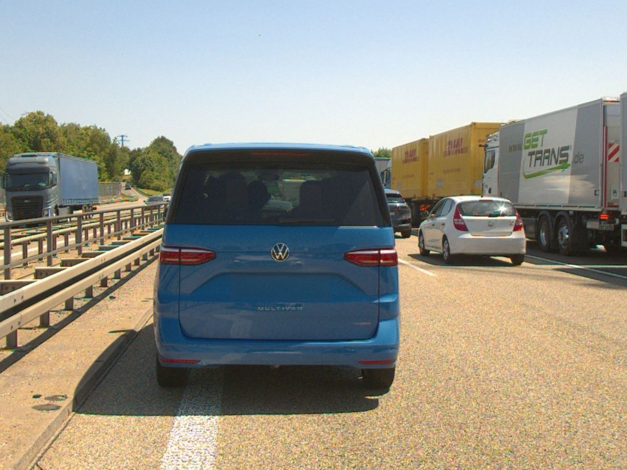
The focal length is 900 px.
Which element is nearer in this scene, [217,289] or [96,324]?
[217,289]

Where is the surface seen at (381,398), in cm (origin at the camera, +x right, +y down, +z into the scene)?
(50, 116, 679)

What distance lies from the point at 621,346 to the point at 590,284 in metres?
6.52

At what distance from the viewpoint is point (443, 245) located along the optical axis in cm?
2094

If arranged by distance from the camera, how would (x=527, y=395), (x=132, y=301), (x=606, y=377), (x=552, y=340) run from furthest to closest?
(x=132, y=301) > (x=552, y=340) > (x=606, y=377) > (x=527, y=395)

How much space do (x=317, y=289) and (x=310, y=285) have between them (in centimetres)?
5

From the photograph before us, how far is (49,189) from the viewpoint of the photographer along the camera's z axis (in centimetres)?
4904

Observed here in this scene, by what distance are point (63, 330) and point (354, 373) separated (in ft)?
11.1

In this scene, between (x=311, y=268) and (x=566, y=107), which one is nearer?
(x=311, y=268)

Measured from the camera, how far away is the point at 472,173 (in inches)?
1314

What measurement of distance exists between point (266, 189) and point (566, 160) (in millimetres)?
17856

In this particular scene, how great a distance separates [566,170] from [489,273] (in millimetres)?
6669

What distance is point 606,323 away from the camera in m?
11.1

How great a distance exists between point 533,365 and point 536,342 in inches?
50.5

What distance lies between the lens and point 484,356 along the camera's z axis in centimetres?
867

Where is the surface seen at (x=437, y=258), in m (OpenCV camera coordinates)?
(2.94, 0.52, 21.59)

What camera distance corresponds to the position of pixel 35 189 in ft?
161

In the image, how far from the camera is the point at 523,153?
87.4ft

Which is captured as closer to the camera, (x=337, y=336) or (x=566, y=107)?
(x=337, y=336)

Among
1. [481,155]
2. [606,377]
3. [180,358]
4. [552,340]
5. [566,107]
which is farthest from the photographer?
[481,155]

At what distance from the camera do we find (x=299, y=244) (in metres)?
6.24

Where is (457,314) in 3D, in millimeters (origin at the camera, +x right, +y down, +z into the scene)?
(1828, 961, 11620)

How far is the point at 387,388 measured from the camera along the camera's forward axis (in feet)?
21.3
